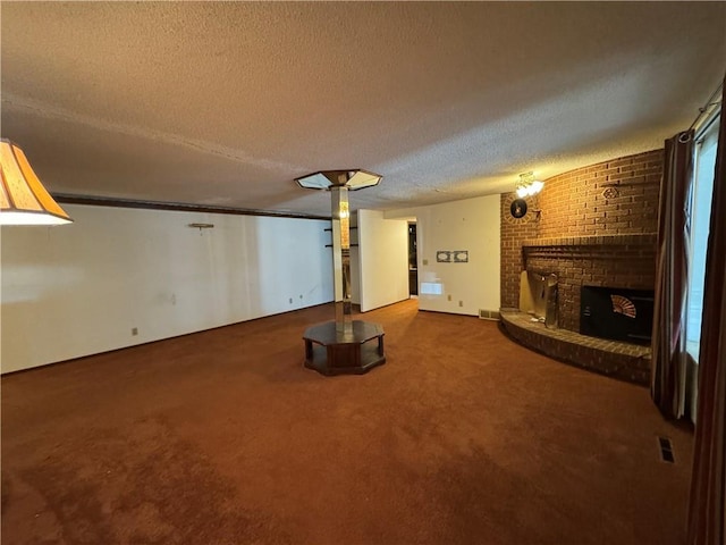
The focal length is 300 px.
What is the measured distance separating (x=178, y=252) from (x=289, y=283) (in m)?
2.31

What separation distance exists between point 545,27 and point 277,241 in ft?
19.1

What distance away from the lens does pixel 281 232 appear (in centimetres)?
646

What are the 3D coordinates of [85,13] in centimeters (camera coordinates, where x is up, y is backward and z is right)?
(85, -100, -91)

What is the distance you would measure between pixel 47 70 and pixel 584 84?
99.1 inches

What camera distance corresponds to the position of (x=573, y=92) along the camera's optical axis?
1.64 metres

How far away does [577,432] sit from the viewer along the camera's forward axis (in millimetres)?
2146

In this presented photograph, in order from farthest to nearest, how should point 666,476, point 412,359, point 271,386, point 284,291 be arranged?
1. point 284,291
2. point 412,359
3. point 271,386
4. point 666,476

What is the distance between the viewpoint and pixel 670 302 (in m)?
2.27

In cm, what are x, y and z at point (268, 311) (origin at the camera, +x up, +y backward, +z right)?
(-81, -629, -196)

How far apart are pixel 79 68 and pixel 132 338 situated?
4.26m

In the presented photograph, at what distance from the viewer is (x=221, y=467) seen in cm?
193

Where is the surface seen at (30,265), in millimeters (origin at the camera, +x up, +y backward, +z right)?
(88, -3615, -3960)

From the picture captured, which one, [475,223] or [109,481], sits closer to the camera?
[109,481]

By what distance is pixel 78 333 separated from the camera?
400 centimetres

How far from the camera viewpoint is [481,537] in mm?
1415

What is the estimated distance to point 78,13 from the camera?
1.00 metres

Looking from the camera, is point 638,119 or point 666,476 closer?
point 666,476

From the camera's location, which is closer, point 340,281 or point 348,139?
point 348,139

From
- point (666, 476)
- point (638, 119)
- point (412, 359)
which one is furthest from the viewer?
point (412, 359)

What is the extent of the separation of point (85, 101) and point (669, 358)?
162 inches

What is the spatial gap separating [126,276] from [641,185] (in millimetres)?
6336

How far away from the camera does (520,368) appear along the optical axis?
3.25m
